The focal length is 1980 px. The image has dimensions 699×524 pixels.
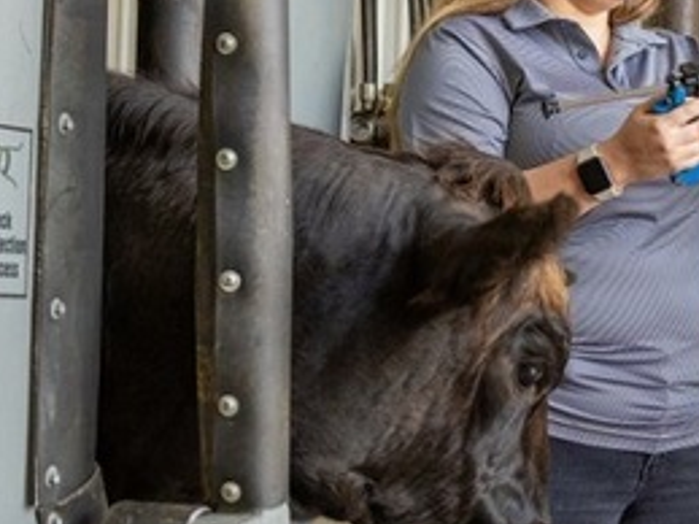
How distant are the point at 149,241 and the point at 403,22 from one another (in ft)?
11.1

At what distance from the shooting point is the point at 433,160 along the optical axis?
184 centimetres

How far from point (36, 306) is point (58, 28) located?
0.65 feet

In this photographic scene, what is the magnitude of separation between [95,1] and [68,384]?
0.28 metres

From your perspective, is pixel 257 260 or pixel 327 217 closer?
pixel 257 260

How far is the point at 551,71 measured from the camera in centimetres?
234

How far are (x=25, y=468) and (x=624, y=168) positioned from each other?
90 centimetres

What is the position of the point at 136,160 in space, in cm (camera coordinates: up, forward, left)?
(8, 167, 17)

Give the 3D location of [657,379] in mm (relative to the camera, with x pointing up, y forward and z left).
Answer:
(-135, 2238, -351)

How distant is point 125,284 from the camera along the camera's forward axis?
166 centimetres

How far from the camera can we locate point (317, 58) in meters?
2.14

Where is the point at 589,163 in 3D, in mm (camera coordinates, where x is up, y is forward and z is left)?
(106, 2118, -259)

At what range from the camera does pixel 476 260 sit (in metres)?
1.63

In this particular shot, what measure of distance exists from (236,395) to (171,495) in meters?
0.27

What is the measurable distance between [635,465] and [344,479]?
577mm

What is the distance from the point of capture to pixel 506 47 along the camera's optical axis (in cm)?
232

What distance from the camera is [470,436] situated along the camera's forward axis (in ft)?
5.98

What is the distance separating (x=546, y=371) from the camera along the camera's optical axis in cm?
185

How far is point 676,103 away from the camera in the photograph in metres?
2.19
